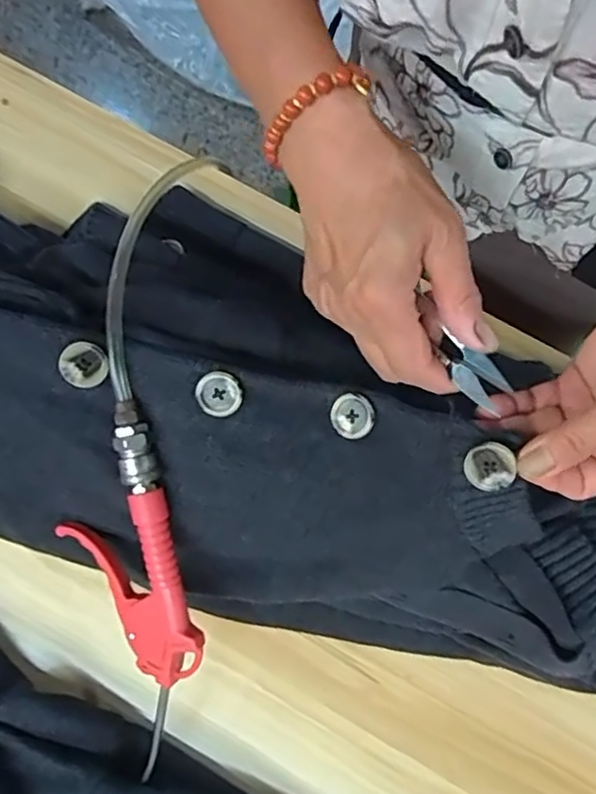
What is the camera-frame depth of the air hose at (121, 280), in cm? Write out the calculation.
Edges: (215, 159), (116, 416)
True span across the line of sight ≈ 19.3 cm
Apparent span = √((215 − 116)² + (416 − 159)²) = 275 px
Focal length ≈ 630 px
Depth = focal length × true span ÷ apparent span = 630 × 19.3 ÷ 275 = 44.2 cm
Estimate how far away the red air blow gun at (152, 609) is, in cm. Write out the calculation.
Edges: (118, 400), (147, 780)
True span across the line of sight ≈ 24.2 cm
Apparent span = √((147 − 118)² + (780 − 400)²) = 381 px
Depth = focal length × true span ÷ apparent span = 630 × 24.2 ÷ 381 = 40.0 cm
